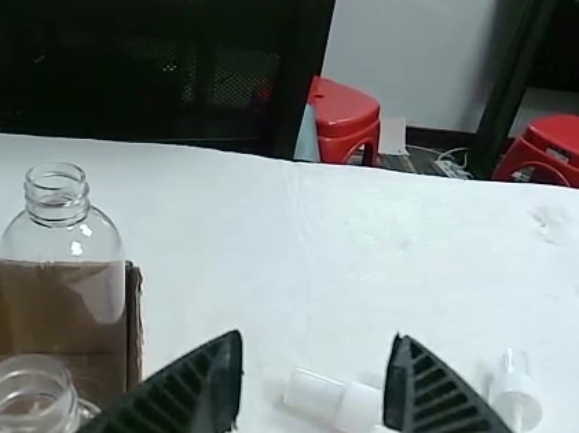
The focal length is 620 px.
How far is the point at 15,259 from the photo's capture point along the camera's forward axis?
237 mm

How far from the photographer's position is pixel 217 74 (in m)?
0.67

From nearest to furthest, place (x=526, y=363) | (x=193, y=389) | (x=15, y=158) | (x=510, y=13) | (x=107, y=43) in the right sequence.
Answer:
(x=193, y=389) → (x=526, y=363) → (x=15, y=158) → (x=107, y=43) → (x=510, y=13)

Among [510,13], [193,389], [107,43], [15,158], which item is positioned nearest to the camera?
[193,389]

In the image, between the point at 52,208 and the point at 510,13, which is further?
the point at 510,13

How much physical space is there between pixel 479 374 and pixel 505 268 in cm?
12.3

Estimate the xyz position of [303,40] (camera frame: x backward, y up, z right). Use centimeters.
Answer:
(-64.1, 17.7, 1.4)

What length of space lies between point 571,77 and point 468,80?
32.1 centimetres

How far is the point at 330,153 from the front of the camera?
5.143ft

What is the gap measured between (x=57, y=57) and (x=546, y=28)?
5.437ft

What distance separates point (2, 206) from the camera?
40.8cm

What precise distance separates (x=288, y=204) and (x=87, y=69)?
0.30 metres

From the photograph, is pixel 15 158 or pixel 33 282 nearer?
pixel 33 282

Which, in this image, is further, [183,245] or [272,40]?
[272,40]

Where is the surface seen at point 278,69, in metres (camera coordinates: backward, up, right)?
(-0.671, 0.156, -0.012)

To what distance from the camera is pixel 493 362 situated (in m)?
0.37

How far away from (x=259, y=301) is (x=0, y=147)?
0.816ft

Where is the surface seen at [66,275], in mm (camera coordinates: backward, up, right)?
(-235, -23, -85)

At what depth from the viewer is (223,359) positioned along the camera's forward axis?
12.7 cm

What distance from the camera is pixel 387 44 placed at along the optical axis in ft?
6.90

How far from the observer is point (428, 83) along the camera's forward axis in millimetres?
2182

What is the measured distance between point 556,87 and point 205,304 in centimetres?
197.9

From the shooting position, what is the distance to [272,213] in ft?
1.50
